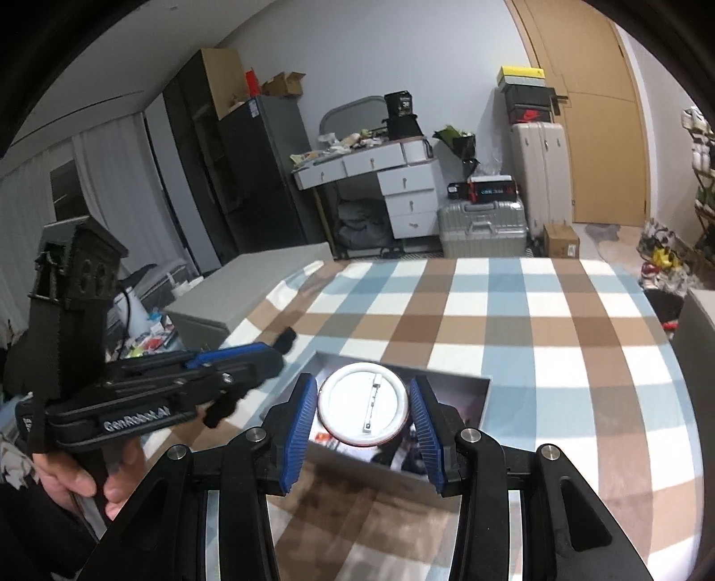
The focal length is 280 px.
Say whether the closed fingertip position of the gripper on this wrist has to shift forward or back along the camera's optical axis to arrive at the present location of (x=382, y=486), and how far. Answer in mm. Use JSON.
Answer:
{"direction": "forward", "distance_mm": 57}

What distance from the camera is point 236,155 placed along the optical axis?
1791 mm

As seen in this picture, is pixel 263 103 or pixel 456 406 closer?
pixel 456 406

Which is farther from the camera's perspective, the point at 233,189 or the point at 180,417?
the point at 233,189

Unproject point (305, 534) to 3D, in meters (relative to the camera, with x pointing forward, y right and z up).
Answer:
(0.175, -0.051, -0.192)

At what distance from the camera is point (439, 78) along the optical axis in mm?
1374

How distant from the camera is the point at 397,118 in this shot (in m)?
1.359

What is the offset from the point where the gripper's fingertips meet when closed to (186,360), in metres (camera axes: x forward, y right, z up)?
(0.031, -0.125, 0.002)

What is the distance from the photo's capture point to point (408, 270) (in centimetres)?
54.9

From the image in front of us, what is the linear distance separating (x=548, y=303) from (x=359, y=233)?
174.8 cm

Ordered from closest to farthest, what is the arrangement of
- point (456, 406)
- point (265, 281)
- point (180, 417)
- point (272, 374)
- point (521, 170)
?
point (180, 417), point (272, 374), point (456, 406), point (265, 281), point (521, 170)

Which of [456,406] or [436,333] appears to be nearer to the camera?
[456,406]

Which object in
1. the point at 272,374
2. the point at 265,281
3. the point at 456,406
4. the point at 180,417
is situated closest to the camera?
the point at 180,417

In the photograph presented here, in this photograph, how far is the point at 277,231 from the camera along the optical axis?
210.7 centimetres

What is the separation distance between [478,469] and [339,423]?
0.065 m

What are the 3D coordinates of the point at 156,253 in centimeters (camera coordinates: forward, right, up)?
(256.9, -250.5, 68.4)

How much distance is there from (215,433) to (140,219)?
11.169ft

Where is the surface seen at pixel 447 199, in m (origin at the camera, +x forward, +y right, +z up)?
(1.433, 0.476, 0.632)

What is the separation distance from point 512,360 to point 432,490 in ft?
0.629

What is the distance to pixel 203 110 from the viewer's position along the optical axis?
1.692 m

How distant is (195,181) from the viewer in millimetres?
2192

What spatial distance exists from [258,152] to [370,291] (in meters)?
1.845

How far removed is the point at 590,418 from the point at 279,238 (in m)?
2.276

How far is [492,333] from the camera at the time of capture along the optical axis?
33.2 centimetres

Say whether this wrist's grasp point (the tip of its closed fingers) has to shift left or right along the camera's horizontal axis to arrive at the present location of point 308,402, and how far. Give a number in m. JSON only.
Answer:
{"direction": "left", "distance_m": 0.023}

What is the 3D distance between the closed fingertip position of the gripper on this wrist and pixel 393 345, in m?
0.241

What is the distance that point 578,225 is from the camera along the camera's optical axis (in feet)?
5.071
